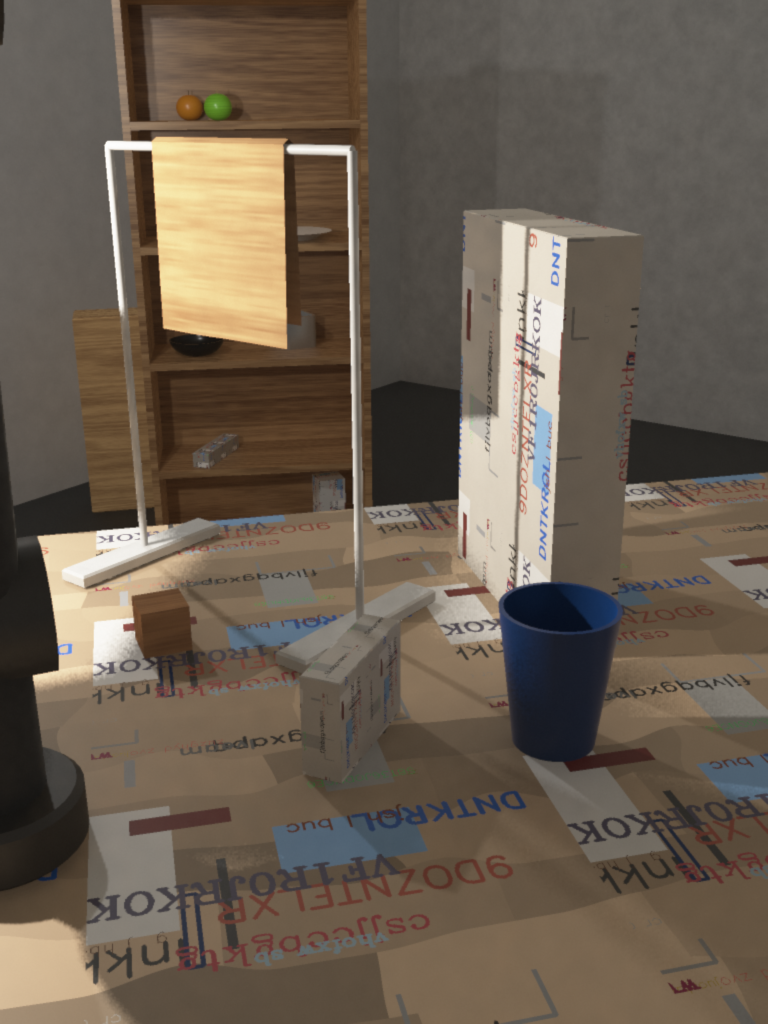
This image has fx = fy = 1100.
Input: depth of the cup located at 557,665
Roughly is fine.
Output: 66 cm.
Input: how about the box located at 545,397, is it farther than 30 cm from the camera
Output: Yes.
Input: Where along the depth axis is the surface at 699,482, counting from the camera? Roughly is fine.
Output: 119 cm.
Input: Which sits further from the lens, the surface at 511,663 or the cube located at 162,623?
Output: The cube located at 162,623.
